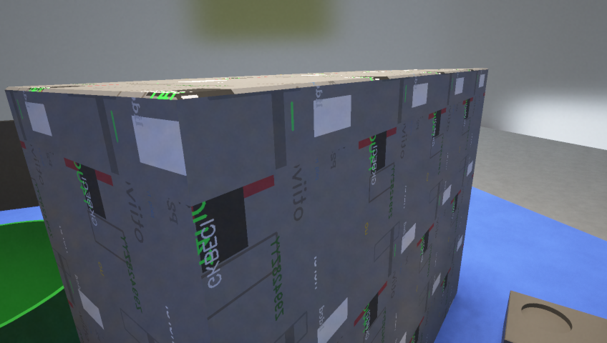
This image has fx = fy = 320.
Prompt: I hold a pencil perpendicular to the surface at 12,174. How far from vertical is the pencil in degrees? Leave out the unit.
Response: 90

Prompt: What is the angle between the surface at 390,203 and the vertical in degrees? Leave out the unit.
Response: 0

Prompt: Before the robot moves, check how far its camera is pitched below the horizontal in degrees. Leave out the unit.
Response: 18

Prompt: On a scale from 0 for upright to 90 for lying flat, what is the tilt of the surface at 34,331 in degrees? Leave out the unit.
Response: 4

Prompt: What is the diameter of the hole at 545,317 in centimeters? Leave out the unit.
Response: 3

